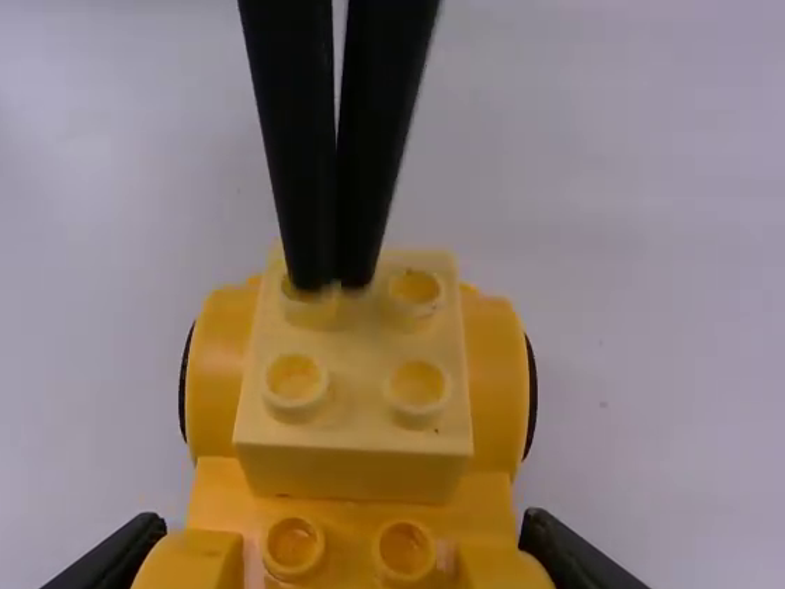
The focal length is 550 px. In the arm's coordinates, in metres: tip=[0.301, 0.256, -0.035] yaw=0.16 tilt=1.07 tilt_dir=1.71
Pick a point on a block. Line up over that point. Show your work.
Block: at (355, 384)
Where the gripper would land: (341, 543)
Gap right in the picture: about 0.001 m
Gap up in the picture: about 0.013 m
Picture right, in the arm's axes = (cos(yaw), sin(yaw)) = (cos(0.16), sin(0.16)) = (0.987, 0.159)
Picture up, in the arm's axes = (-sin(yaw), cos(yaw)) = (-0.159, 0.987)
Move = gap right * picture right + gap up * picture up = 0.001 * (0.987, 0.159) + 0.013 * (-0.159, 0.987) = (-0.001, 0.013) m
New position = tip + move = (0.301, 0.256) + (-0.001, 0.013) = (0.300, 0.269) m
Distance to move = sqrt((-0.001)^2 + 0.013^2) = 0.013 m
Lined up before moving (within 0.02 m)? 0.013 < 0.02, so yes
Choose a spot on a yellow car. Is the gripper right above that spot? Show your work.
Yellow car: at (215, 489)
Where the gripper would land: (341, 543)
Gap right in the picture: about -0.021 m
Gap up in the picture: about 0.004 m
Picture right, in the arm's axes = (cos(yaw), sin(yaw)) = (cos(0.16), sin(0.16)) = (0.987, 0.159)
Picture up, in the arm's axes = (-sin(yaw), cos(yaw)) = (-0.159, 0.987)
Move = gap right * picture right + gap up * picture up = -0.021 * (0.987, 0.159) + 0.004 * (-0.159, 0.987) = (-0.021, 0.001) m
New position = tip + move = (0.301, 0.256) + (-0.021, 0.001) = (0.280, 0.257) m
Distance to move = sqrt((-0.021)^2 + 0.001^2) = 0.021 m
Lined up (within 0.02 m)? 0.021 >= 0.02, so no
